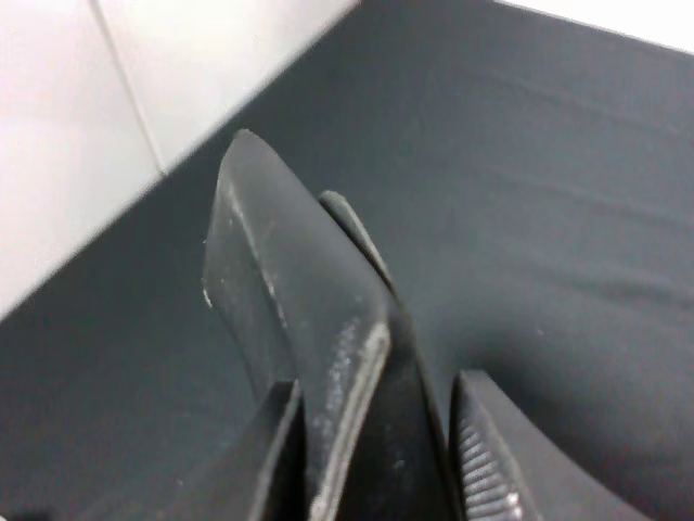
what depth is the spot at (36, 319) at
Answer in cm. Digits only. 49.9
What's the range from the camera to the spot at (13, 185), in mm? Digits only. 470
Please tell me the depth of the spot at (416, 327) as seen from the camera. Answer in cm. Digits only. 47.9
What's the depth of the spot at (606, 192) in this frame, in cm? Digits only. 55.7
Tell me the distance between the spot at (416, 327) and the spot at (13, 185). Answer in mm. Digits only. 305
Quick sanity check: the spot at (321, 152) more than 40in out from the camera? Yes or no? No
